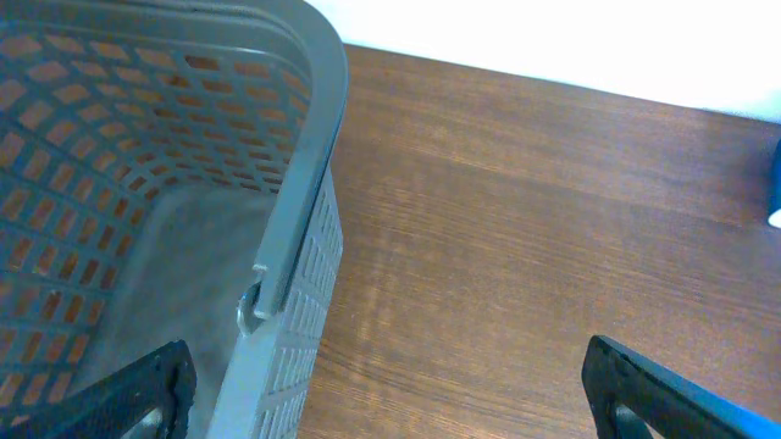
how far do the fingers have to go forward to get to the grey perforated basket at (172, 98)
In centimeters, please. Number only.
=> 25.7
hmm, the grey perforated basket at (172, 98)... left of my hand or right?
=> left
